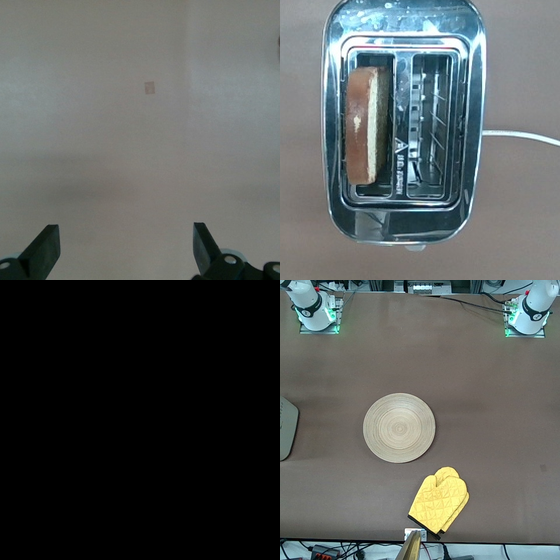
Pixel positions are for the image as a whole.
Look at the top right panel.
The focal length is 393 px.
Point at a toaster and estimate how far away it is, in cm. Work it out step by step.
Position in the image: (403, 23)
Opposite edges: (321, 118), (483, 118)
Apparent size = 483 - 321 = 162 px
Physical size ≈ 15.5 cm
Depth = focal length · physical size / apparent size = 393 · 15.5 / 162 = 37.6 cm
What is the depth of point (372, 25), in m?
0.351
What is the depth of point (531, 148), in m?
0.561
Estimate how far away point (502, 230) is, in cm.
59.5
